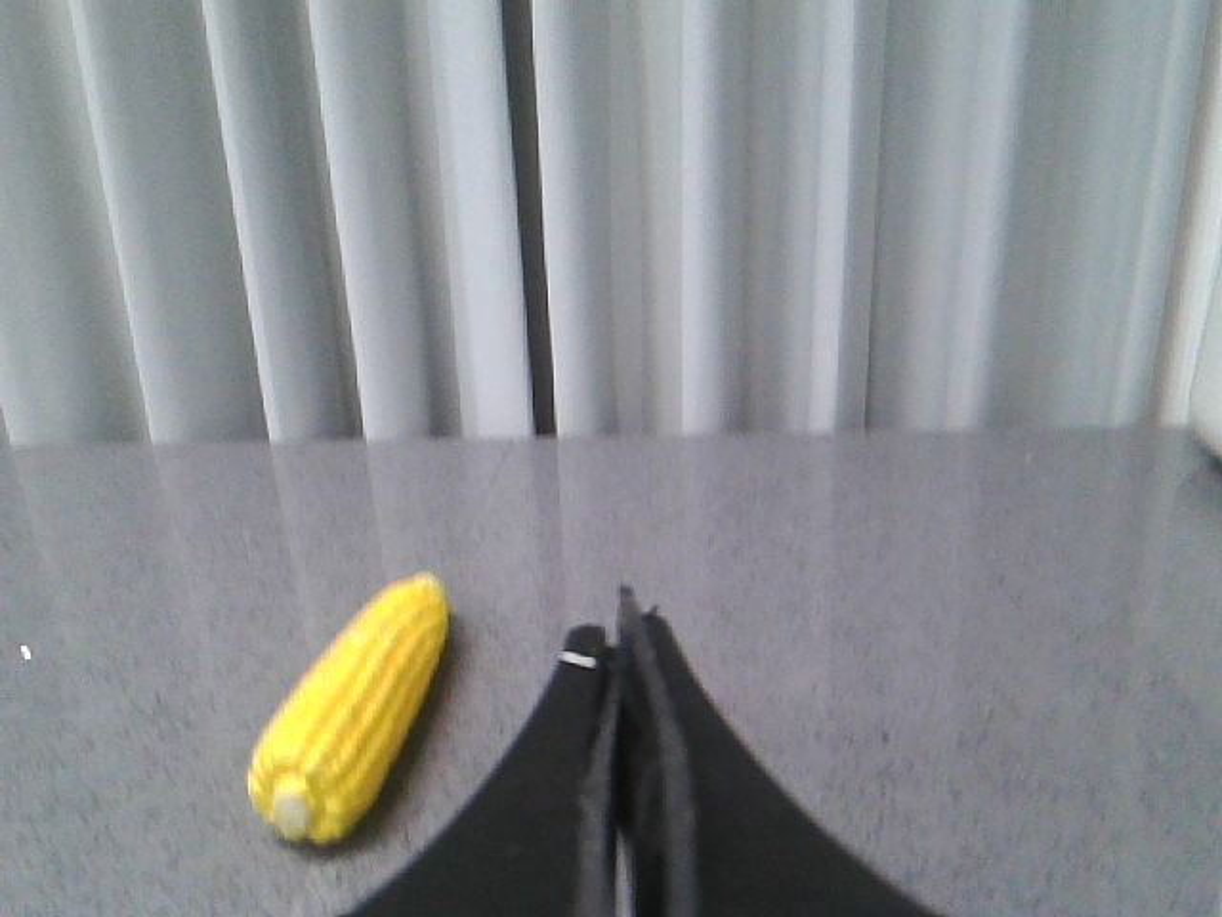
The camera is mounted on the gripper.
Does the corn surpass 11 centimetres in width?
=> no
